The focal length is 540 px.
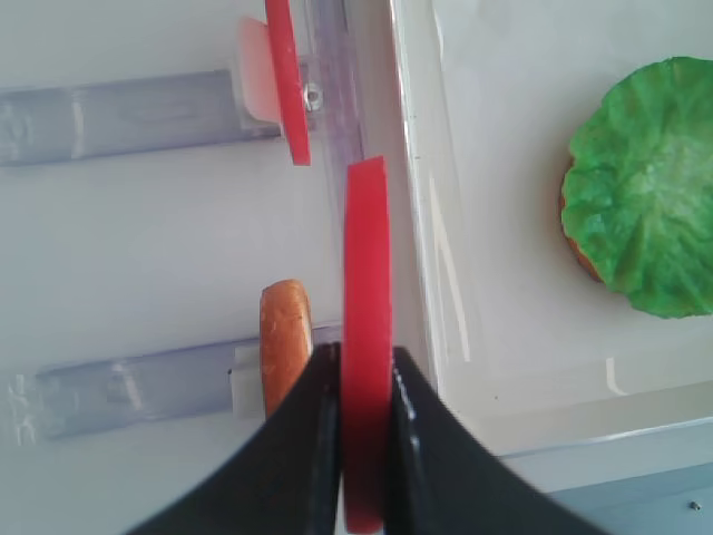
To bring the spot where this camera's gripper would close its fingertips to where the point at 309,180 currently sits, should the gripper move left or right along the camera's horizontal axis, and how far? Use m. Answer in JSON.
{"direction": "left", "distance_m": 0.025}

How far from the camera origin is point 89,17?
25.2cm

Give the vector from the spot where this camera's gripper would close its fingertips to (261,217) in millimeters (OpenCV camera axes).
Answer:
(-48, -40, 142)

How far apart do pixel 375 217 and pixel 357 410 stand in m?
0.034

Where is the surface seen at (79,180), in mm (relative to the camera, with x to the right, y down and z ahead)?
(-129, -29, 254)

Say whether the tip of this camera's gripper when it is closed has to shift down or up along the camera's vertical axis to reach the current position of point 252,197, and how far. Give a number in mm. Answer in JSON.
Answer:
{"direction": "up", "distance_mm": 50}

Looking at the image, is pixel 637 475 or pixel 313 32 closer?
pixel 313 32

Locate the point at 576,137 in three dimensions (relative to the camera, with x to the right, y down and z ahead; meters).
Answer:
(0.102, -0.049, 0.256)

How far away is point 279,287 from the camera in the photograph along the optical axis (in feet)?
0.659

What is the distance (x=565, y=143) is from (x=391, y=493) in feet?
0.754

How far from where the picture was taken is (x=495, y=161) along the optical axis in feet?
0.896

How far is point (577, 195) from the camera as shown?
25.6 cm

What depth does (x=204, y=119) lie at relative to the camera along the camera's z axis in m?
0.258

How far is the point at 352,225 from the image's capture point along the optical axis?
0.099m

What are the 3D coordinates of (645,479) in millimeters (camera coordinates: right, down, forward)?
(151, 124, 288)

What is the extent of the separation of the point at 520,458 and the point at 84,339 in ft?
0.729

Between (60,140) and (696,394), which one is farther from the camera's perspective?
(696,394)

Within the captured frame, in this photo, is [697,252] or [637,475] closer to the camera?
[697,252]

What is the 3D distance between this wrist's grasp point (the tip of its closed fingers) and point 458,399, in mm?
171

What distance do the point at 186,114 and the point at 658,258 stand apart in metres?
0.234

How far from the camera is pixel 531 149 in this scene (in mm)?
275

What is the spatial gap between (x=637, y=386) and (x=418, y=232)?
14.2cm

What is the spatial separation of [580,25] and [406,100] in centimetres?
9.5

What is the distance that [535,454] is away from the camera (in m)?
0.282

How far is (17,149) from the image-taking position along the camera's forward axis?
9.87 inches
